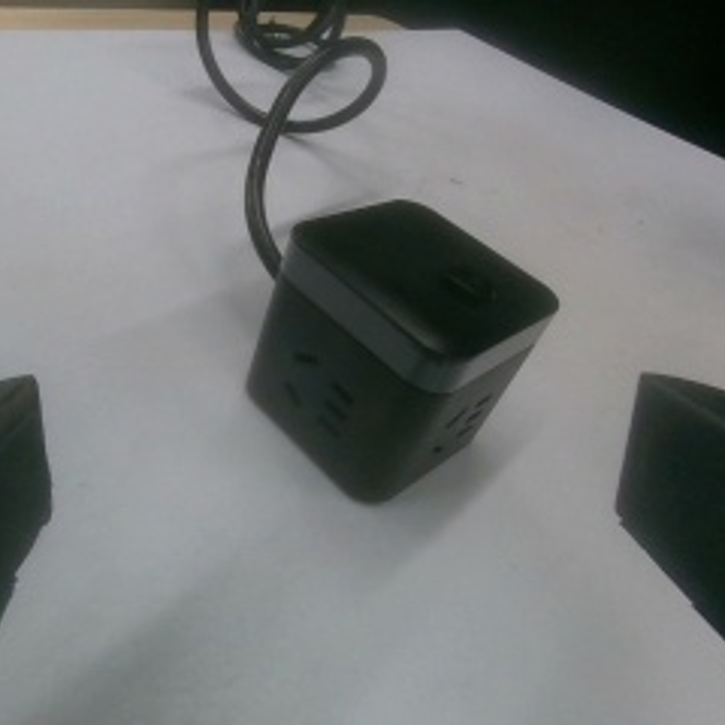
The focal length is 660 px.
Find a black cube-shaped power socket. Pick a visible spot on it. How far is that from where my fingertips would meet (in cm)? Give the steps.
Where the fingertips would meet: pixel (325, 406), depth ~ 11.4 cm
Black cube-shaped power socket: pixel (409, 315), depth ~ 15.3 cm
Ahead = object depth - fingertip depth = 15.3 - 11.4 = 3.9 cm
Right of the fingertips ~ 2.3 cm
Down from the fingertips ~ -1.9 cm
Straight-line distance = sqrt(ahead**2 + right**2 + down**2) = sqrt(3.9**2 + 2.3**2 + (-1.9)**2) = 4.9 cm
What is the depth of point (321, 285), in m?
0.165
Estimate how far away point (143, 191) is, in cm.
28.0
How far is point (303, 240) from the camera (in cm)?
16.8
